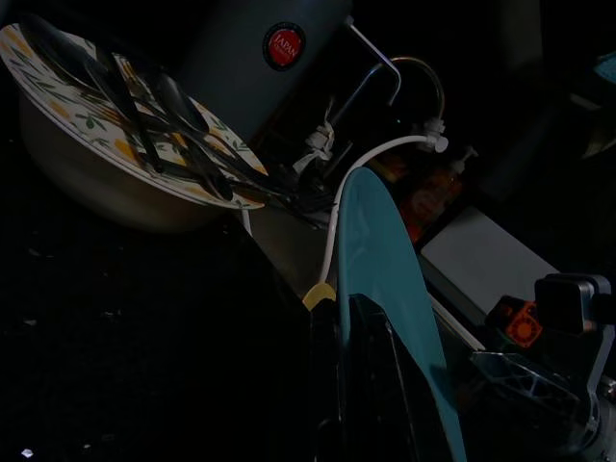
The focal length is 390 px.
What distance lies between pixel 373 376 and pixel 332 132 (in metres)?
0.575

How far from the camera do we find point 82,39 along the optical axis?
10.37 inches

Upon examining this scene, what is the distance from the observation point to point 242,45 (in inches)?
14.92

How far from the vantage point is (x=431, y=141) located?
60.4 centimetres

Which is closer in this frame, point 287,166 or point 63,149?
point 63,149

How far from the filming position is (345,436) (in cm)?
6.4

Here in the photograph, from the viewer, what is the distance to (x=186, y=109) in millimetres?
306

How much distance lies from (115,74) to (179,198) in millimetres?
103

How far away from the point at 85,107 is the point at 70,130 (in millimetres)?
42

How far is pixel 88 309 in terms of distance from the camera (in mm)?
163

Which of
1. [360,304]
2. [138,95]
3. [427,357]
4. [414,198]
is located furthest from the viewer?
[414,198]

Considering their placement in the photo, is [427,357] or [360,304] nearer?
[360,304]

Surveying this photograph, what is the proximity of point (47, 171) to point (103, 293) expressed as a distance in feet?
0.240

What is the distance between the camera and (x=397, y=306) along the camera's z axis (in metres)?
0.211

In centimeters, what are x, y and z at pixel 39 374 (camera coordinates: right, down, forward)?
(-9.1, 4.8, 12.9)

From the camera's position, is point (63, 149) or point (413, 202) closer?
point (63, 149)

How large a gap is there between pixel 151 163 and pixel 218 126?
0.140 m

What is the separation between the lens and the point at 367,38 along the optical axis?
46.4cm

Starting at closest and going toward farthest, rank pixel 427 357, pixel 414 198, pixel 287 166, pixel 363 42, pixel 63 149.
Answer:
pixel 63 149 < pixel 427 357 < pixel 363 42 < pixel 287 166 < pixel 414 198

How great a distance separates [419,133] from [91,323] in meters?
0.572

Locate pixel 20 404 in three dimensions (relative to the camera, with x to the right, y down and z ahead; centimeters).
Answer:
(-8.9, 5.3, 11.8)

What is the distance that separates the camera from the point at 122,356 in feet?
0.514

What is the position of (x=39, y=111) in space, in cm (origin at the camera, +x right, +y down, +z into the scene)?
(-12.6, -5.6, 18.0)
